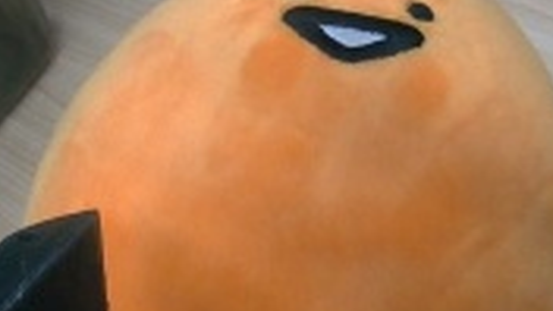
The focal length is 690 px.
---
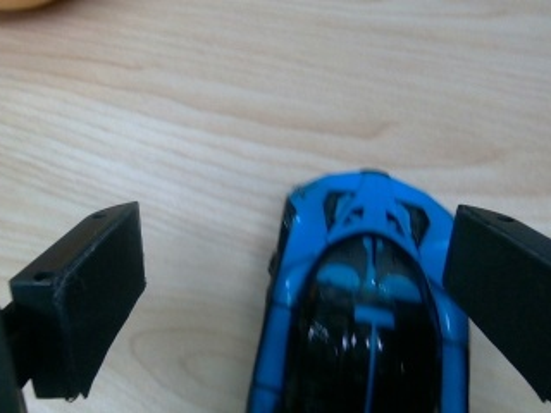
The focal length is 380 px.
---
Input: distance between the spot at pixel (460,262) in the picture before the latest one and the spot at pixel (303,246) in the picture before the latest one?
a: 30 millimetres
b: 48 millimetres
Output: a
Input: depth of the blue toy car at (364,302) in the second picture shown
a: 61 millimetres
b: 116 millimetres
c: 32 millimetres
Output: b
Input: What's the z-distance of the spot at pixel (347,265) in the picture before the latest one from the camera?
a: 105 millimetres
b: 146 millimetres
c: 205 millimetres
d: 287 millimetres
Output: a
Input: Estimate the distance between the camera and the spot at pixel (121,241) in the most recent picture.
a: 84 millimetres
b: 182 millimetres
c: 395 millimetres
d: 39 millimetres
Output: a
